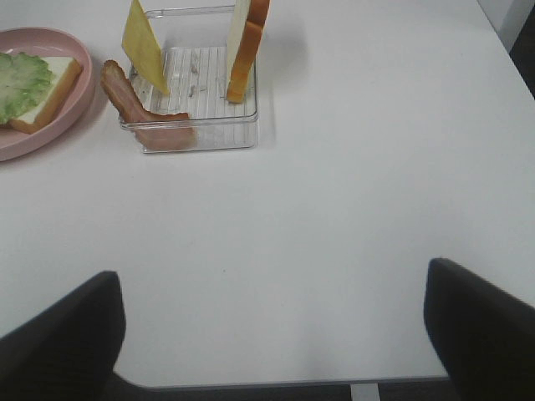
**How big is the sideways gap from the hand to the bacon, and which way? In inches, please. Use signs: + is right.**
-5.3

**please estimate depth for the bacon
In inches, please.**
15.3

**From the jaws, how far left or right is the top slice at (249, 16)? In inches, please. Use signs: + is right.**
-0.4

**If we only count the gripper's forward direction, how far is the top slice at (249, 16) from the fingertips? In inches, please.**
12.7

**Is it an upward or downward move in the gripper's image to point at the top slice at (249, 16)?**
up

